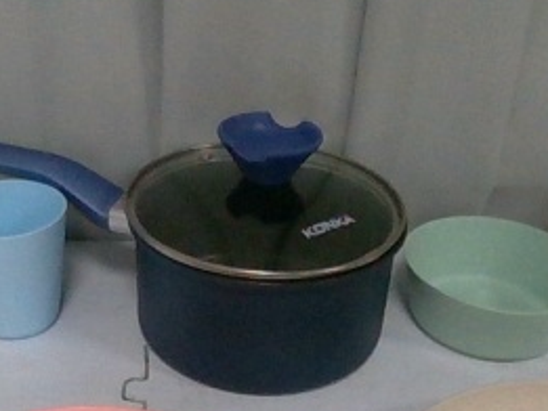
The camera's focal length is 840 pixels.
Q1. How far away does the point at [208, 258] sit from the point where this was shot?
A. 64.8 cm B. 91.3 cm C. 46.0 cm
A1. C. 46.0 cm

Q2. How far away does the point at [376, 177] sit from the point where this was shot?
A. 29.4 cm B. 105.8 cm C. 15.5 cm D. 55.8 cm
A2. D. 55.8 cm

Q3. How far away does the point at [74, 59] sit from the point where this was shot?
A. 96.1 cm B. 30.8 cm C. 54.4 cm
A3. C. 54.4 cm

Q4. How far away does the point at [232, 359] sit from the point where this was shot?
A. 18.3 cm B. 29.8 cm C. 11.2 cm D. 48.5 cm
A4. D. 48.5 cm

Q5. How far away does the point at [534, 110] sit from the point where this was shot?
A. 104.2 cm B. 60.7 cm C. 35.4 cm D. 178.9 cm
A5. B. 60.7 cm

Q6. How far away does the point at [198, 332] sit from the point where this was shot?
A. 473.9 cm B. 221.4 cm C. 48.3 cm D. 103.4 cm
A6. C. 48.3 cm

